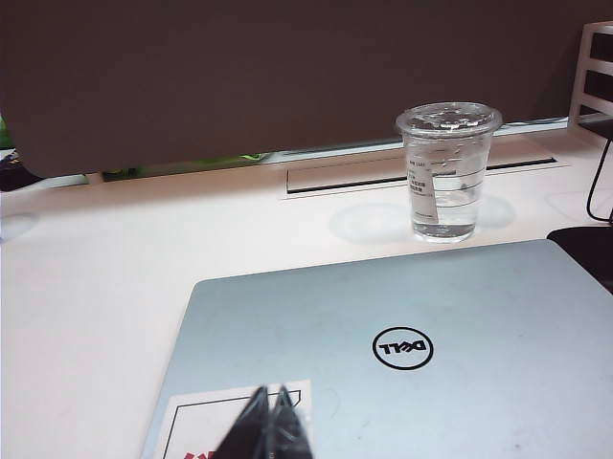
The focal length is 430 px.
1. Estimate the extra distance from the camera to the cup at pixel column 448, row 172 compared with the laptop at pixel column 430, row 316. Answer in a sentence.
How much farther the cup at pixel column 448, row 172 is than the laptop at pixel column 430, row 316 from the camera: 8.1cm.
2. Measure the straight-line distance from the spot at pixel column 406, row 21 to the cup at pixel column 448, row 172. Answer in a sentence.
The distance separating the spot at pixel column 406, row 21 and the cup at pixel column 448, row 172 is roughly 32.8cm.
3. Is the spot at pixel column 510, row 375 set back farther from the camera than the spot at pixel column 406, row 21? Reply YES or NO.
NO
4. how far away is the spot at pixel column 195, row 255 from the camera in this shot
Answer in a sentence.
From where the picture was taken, the spot at pixel column 195, row 255 is about 47.5cm away.
5. Depth reading at the spot at pixel column 548, row 48? Answer in a sentence.
The spot at pixel column 548, row 48 lies at roughly 64.4cm from the camera.
6. Distance, the laptop at pixel column 430, row 316 to the spot at pixel column 510, row 375? Answer in a sentence.
The segment joining the laptop at pixel column 430, row 316 and the spot at pixel column 510, row 375 has a length of 6.7cm.
7. Estimate how far from the lens the spot at pixel column 582, row 353 is. Answer in a sentence.
The camera is separated from the spot at pixel column 582, row 353 by 27.2cm.
8. Tell me the distance from the camera to the spot at pixel column 354, row 401. Answer in a sentence.
The depth of the spot at pixel column 354, row 401 is 25.5cm.
